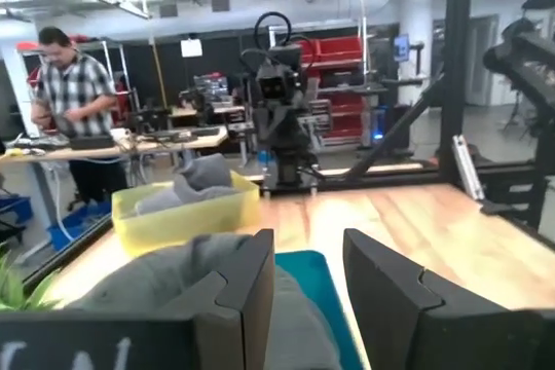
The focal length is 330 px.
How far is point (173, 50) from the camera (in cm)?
497.5
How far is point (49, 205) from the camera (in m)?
2.980
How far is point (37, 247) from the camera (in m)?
2.823
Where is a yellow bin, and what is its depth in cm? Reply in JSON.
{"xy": [150, 231], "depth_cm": 57.3}
